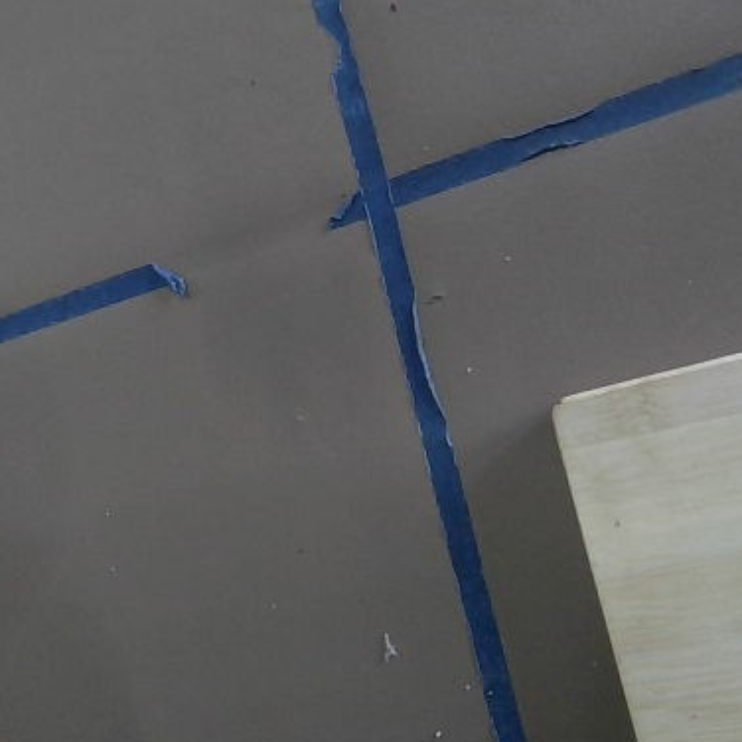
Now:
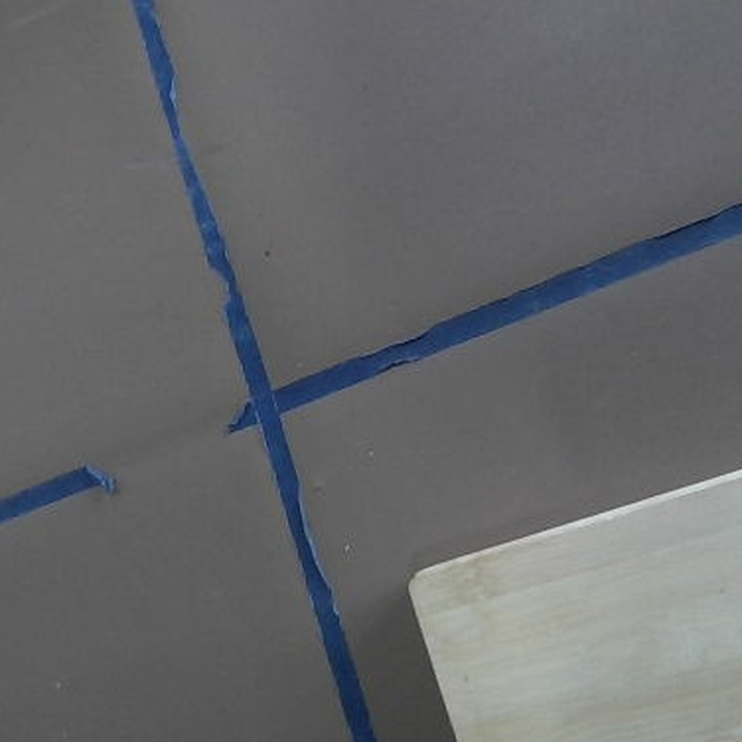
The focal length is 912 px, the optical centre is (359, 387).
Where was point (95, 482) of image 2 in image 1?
[163, 283]
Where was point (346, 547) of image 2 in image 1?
[469, 369]
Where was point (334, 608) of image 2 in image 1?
[447, 440]
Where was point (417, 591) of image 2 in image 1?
[562, 419]
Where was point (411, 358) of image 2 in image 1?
[571, 141]
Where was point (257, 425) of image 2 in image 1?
[366, 220]
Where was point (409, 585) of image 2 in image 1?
[552, 412]
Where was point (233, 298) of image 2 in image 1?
[346, 64]
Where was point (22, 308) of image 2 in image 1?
[81, 72]
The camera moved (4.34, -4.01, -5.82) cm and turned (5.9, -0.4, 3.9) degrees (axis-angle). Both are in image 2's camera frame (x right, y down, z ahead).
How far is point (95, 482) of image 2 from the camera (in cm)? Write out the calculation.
Same point in image 1: (163, 283)
Lens distortion: small
Corrected for the turn = (163, 283) rotated by (-5.9, 0.4, -3.9) degrees = (167, 391)
Parallax in y = 391 - 482 = -91 px
Pixels from centre = 391 - 387 = 4 px
Depth = (focal length · move down - pixels from centre · move ahead) / parallax = (912 · (-4.01) - 4 · (-5.82)) / (-91) = (-3657.12 - (-23.28)) / (-91) = -3633.84 / (-91) = 39.9 cm
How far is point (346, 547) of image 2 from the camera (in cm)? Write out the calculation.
Same point in image 1: (469, 369)
Lens distortion: small
Corrected for the turn = (469, 369) rotated by (-5.9, 0.4, -3.9) degrees = (478, 455)
Parallax in x = 478 - 346 = 132 px
Pixels from centre = 478 - 359 = 119 px
Depth = (focal length · move right - pixels from centre · move ahead) / parallax = (912 · 4.34 - 119 · (-5.82)) / 132 = (3958.08 - (-692.58)) / 132 = 4650.66 / 132 = 35.2 cm
